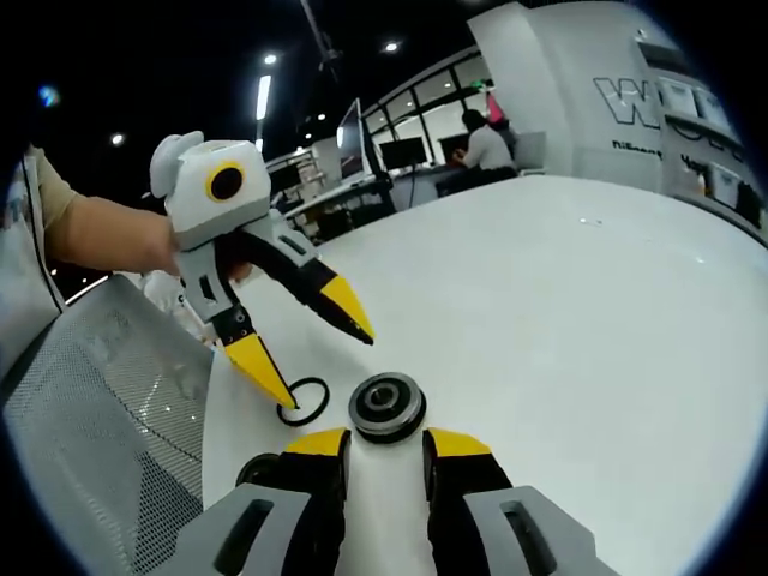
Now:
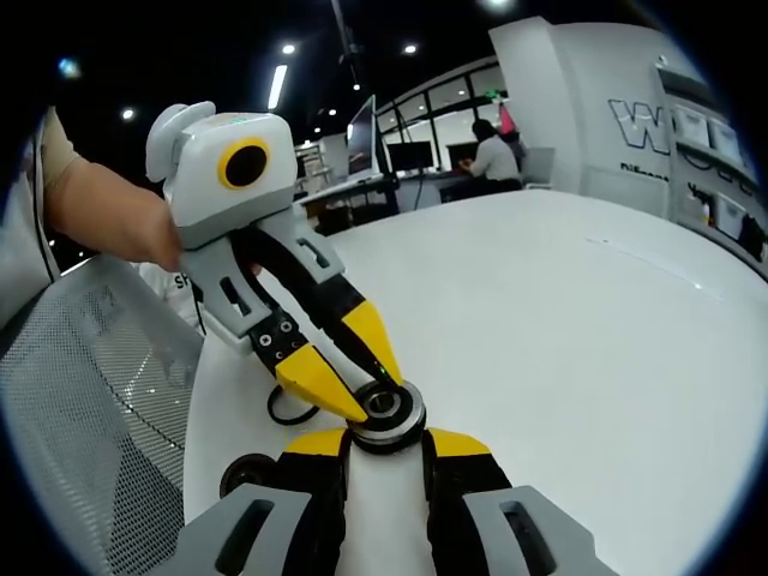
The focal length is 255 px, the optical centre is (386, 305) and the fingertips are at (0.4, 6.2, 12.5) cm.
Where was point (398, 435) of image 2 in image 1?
[398, 425]
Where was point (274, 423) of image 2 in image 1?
[284, 425]
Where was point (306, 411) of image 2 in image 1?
[313, 410]
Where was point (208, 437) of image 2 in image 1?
[224, 444]
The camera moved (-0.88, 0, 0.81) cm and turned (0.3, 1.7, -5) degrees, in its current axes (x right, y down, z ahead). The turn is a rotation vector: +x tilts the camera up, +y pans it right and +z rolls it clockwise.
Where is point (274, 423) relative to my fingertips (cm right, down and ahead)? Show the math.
Match in image 1: (284, 425)
Lens distortion: too large to triangulate
Estimated depth ≈ 14.5 cm
Right of the camera ≈ -7.5 cm
Down from the camera ≈ 7.8 cm
Offset = (right, down, depth) - fingertips = (-7.5, 7.8, 14.5) - (0.4, 6.2, 12.5) = (-7.9, 1.6, 2.0) cm
Would the fingertips close on that exact spot? no
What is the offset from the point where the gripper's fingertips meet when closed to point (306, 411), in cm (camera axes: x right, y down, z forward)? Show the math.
Match in image 1: (313, 410)
Lens distortion: small
With the camera's turn undone = (313, 410) rotated by (-0.3, -1.7, 5) degrees = (296, 405)
Shift in x = 296 - 306 = -10 px
Pixels from centre = 296 - 386 = -90 px
Depth = (focal length · move right - pixels from centre · move ahead) / shift = (255 · (-0.88) - (-90) · 0.81) / (-10) = (-224.4 - (-72.9)) / (-10) = -151.5 / (-10) = 15.2 cm
Right of the camera ≈ -5.3 cm
Down from the camera ≈ 6.9 cm
Offset = (right, down, depth) - fingertips = (-5.3, 6.9, 15.2) - (0.4, 6.2, 12.5) = (-5.7, 0.7, 2.7) cm
Would the fingertips close on that exact spot? no
